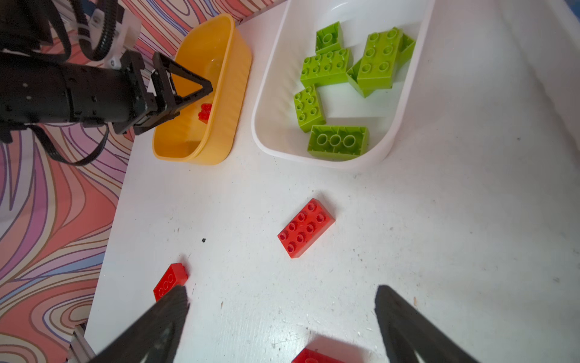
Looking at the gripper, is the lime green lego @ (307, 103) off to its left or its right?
Right, as far as I can tell.
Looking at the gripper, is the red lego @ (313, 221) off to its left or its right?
Right, as far as I can tell.
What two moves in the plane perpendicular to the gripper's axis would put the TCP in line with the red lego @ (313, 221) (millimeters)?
To center the red lego @ (313, 221) on the tool axis, the gripper moves 41 mm to the right and 56 mm down.
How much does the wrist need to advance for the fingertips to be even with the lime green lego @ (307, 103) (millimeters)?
The lime green lego @ (307, 103) is 216 mm ahead.
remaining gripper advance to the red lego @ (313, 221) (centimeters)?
Approximately 12.5 cm.
